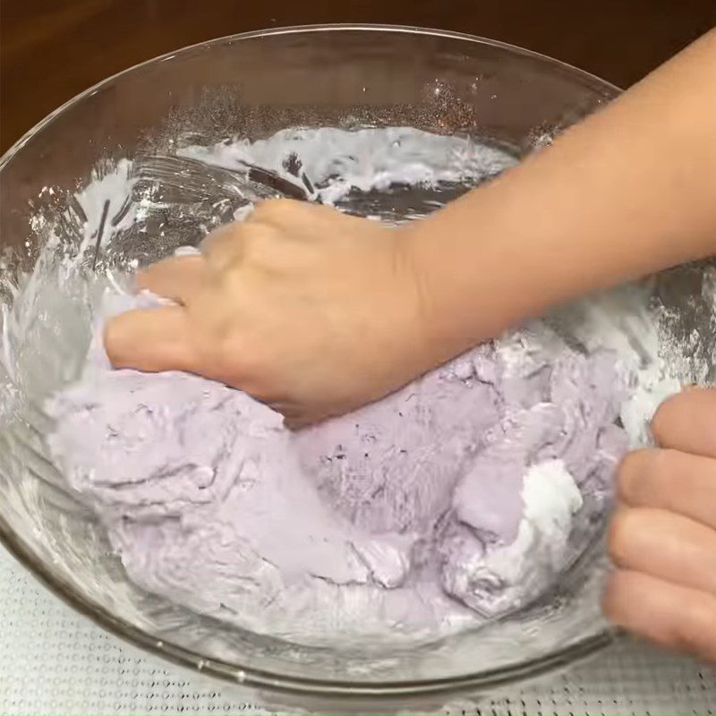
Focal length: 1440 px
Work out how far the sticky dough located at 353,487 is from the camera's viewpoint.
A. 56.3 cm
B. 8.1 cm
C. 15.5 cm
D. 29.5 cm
A
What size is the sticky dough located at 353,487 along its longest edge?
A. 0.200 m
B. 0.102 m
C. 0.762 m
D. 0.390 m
A
